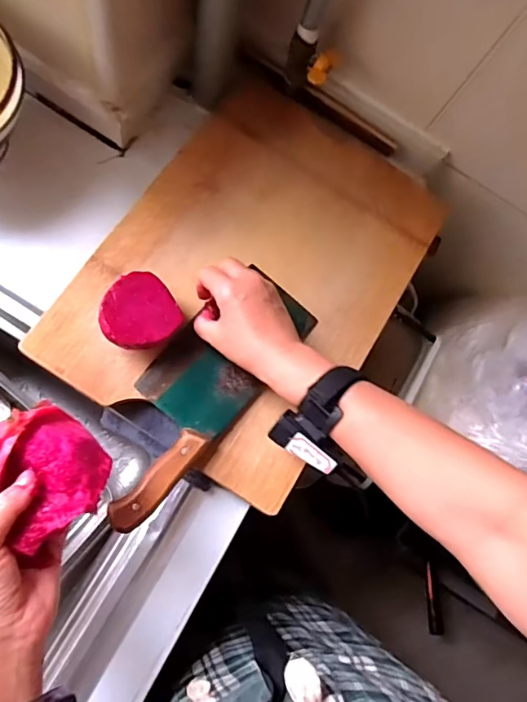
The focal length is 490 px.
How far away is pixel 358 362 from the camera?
1.826 feet

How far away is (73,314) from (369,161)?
0.405m

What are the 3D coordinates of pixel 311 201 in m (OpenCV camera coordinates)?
(0.056, -0.179, 0.587)

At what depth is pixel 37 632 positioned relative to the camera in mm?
320

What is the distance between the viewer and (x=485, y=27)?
1.712 feet

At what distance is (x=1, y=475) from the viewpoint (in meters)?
0.339

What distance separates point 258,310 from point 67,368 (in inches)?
8.13

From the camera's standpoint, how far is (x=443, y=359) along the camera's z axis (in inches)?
28.60

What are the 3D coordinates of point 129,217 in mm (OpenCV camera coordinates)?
(-151, -150, 535)

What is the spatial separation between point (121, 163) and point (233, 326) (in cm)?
28.3

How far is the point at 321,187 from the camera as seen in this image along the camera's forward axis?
59.3 centimetres

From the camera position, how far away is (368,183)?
610mm

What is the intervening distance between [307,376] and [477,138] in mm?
464

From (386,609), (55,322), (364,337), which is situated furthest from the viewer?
(386,609)

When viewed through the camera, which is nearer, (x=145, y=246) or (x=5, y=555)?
(x=5, y=555)

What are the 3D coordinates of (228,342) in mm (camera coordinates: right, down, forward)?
(-35, -8, 463)

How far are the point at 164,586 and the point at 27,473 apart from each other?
230 millimetres

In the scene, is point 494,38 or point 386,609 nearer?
point 494,38

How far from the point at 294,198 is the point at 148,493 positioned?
0.373 meters

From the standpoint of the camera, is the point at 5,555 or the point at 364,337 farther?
the point at 364,337

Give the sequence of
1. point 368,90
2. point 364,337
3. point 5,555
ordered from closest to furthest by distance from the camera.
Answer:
point 5,555, point 364,337, point 368,90

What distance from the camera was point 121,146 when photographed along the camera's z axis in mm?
582

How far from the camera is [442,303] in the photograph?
2.709 ft
